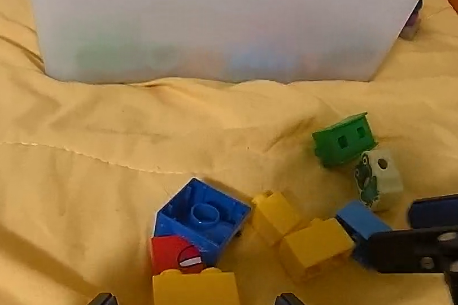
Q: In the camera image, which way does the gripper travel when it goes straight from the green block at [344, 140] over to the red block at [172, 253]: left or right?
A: Left.
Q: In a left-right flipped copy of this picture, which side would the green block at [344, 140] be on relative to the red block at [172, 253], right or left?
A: Left.
